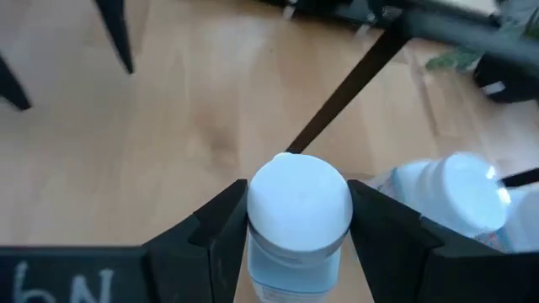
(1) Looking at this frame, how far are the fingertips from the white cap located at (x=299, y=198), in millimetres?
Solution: 9
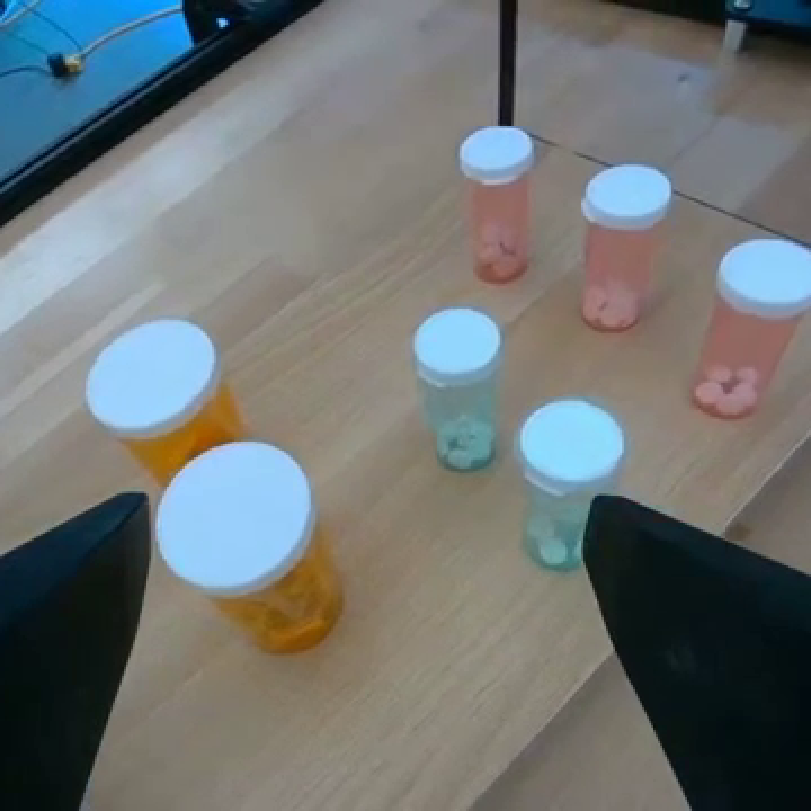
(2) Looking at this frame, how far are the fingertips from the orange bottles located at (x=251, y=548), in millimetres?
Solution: 88
